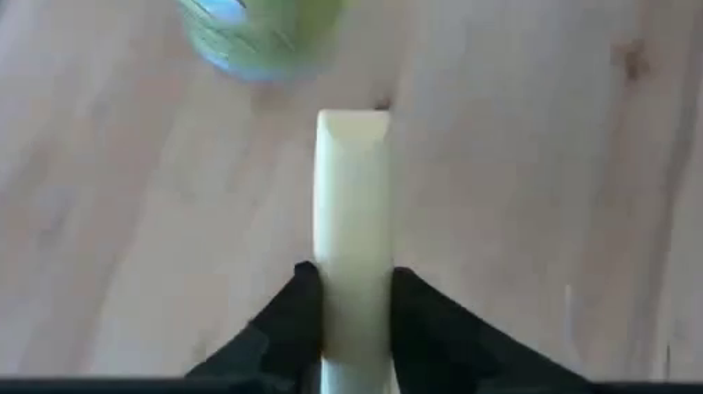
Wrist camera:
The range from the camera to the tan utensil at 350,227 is 10 cm.
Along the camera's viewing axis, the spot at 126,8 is 19 cm out.
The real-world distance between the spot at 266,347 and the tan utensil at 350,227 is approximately 4 cm.
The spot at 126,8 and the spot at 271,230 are 12 cm apart.
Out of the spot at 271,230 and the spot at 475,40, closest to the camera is the spot at 271,230.
